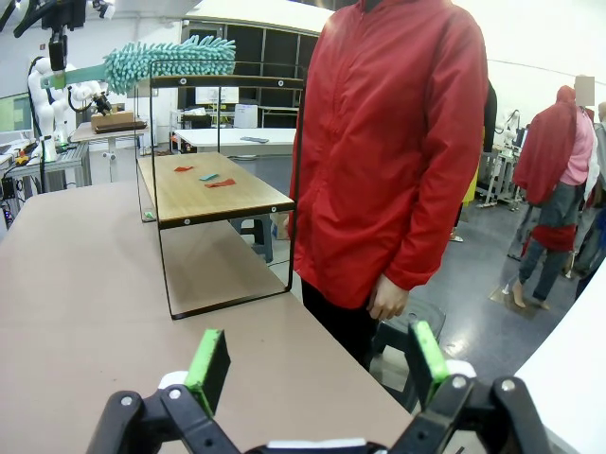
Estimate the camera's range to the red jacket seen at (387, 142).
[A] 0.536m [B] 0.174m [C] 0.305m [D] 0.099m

A

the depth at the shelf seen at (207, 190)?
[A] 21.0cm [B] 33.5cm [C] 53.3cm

C

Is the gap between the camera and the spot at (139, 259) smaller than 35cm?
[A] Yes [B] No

B

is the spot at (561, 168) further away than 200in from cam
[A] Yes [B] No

B

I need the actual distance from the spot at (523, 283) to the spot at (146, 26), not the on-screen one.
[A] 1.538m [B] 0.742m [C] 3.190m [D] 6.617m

D

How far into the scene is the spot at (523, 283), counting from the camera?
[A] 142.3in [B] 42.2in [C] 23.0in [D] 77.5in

D

